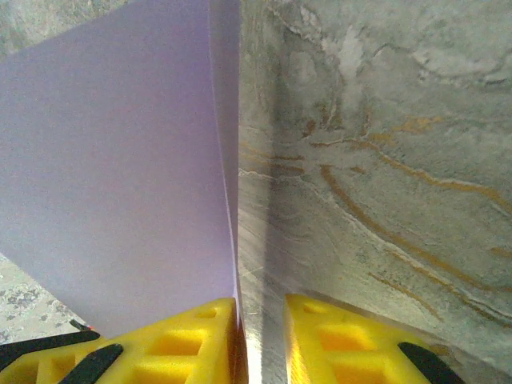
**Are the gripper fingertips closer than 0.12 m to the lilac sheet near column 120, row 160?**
Yep

